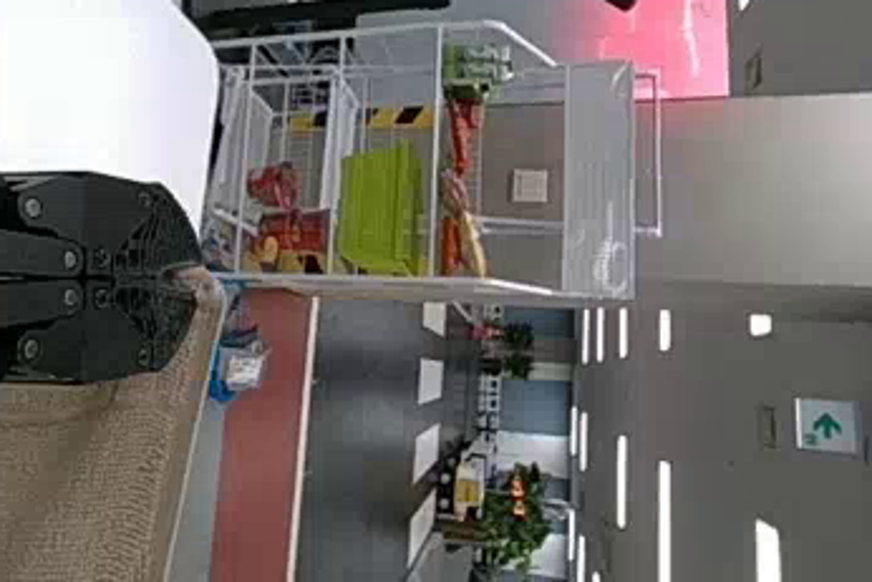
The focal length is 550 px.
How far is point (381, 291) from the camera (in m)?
2.625
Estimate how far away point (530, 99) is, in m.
2.132
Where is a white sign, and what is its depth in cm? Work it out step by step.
Position in the image: (827, 419)
Opposite edges: (826, 450), (830, 402)
Size in the image = √((830 − 826)² + (450 − 402)²) = 48 px
Actual size ≈ 21.6 cm
Distance from the camera = focal length × actual size / size in the image = 550 × 21.6 / 48 = 247.5 cm
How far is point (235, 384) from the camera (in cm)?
208.3
